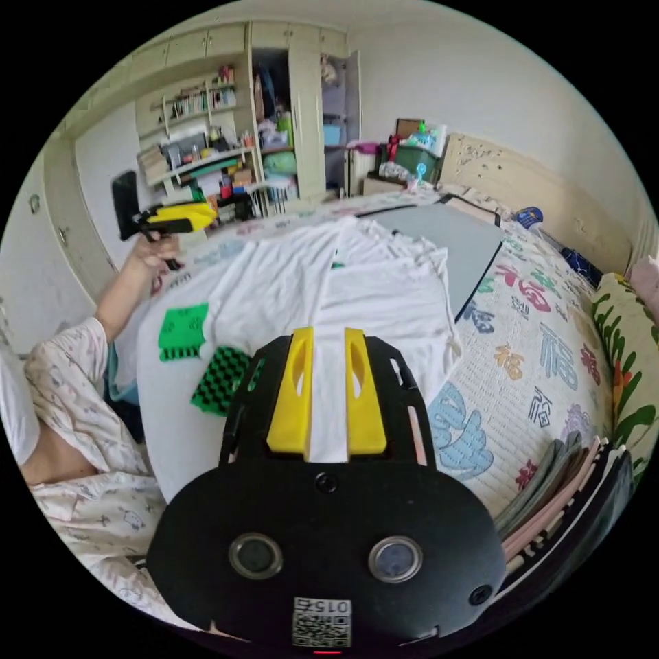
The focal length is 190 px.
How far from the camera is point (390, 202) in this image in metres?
1.21

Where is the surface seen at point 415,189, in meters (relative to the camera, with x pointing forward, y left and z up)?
(1.644, -0.942, 1.614)

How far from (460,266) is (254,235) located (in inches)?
35.80

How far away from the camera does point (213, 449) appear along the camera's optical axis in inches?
9.97

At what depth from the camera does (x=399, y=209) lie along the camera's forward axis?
3.348 ft

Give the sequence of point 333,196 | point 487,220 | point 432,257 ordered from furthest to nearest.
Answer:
point 333,196 → point 487,220 → point 432,257

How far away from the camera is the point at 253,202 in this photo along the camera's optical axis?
2.34m

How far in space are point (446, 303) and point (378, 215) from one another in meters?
0.75

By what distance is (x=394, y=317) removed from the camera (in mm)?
404

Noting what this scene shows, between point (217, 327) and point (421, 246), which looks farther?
point (421, 246)

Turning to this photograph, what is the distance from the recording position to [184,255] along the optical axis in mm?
772

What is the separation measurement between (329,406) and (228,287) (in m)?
0.46

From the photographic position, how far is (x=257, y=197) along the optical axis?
237.8 centimetres

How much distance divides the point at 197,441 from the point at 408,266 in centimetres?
66.9

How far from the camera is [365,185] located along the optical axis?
7.075 ft

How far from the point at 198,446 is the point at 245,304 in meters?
0.33

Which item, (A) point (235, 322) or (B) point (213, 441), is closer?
(B) point (213, 441)

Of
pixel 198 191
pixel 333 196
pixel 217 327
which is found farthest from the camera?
pixel 333 196

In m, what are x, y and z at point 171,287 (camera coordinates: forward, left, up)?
(0.586, 0.609, 0.189)

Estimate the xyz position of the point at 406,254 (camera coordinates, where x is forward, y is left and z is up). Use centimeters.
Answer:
(58.6, -25.5, 27.7)

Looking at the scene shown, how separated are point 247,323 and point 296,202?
357.5 cm

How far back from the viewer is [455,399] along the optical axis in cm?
31.2

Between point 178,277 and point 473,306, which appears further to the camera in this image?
point 178,277
